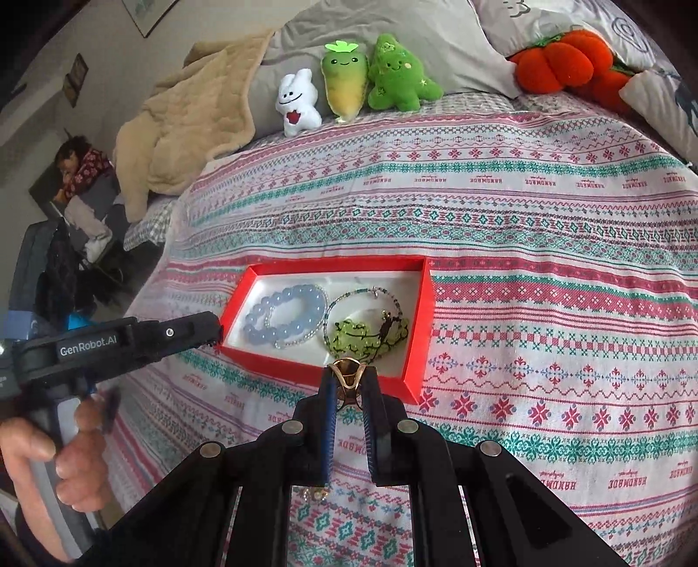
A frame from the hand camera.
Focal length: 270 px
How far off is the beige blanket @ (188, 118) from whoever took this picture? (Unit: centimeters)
about 65.8 cm
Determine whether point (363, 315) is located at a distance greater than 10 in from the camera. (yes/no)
no
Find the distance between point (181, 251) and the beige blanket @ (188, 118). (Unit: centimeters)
about 64.0 cm
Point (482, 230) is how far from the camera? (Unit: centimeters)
about 23.7 cm
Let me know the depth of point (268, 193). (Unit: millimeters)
about 429 mm
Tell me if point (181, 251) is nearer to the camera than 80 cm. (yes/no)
yes
